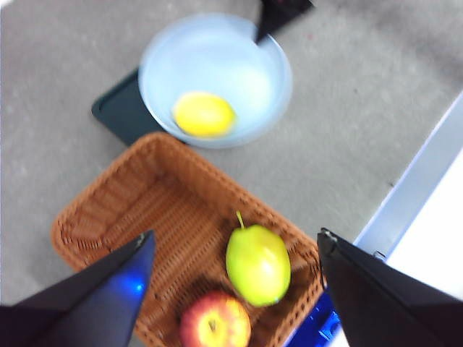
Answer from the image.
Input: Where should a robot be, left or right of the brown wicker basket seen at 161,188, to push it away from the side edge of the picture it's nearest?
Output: Left.
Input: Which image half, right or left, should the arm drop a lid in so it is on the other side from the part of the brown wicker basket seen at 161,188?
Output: Right.
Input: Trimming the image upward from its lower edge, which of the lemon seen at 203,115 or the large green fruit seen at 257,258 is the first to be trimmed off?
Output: The large green fruit.
